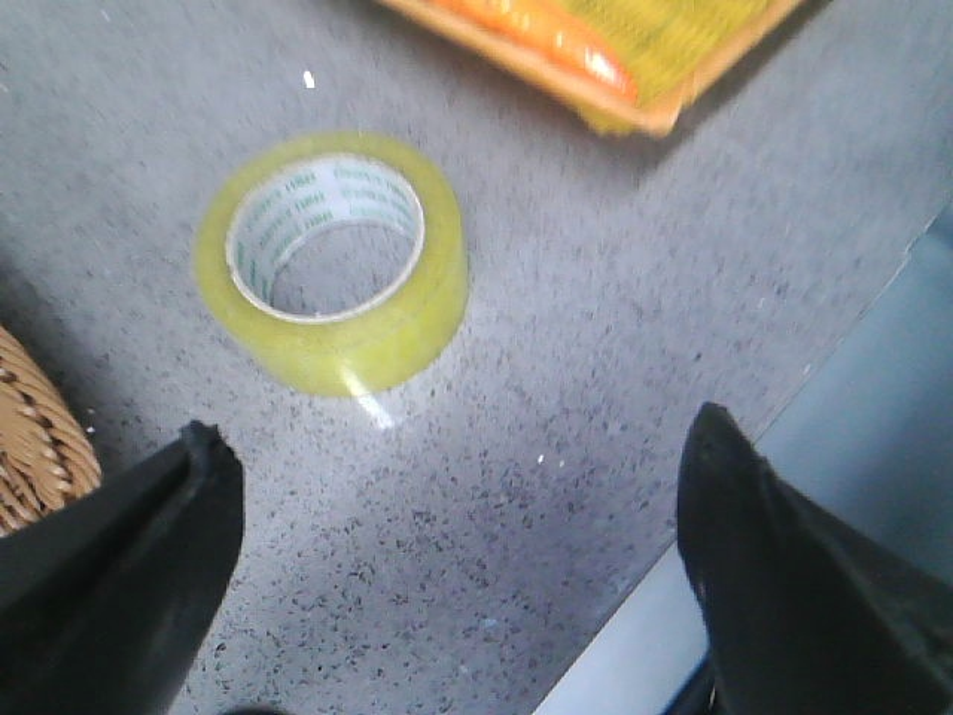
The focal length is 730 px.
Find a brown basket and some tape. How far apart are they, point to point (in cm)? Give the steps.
Brown basket: pixel (48, 461), depth ≈ 24.3 cm
Tape: pixel (316, 185), depth ≈ 33.1 cm
Difference in the image plane ≈ 12.8 cm
Depth difference = 33.1 − 24.3 = 8.8 cm
Distance = √(difference in the image plane² + depth difference²) = √(12.8² + 8.8²) = 15.5 cm
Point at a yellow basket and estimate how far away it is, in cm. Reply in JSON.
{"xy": [676, 45], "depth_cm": 38.5}
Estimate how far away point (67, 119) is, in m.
0.41
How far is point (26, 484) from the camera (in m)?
0.30
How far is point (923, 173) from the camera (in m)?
0.34
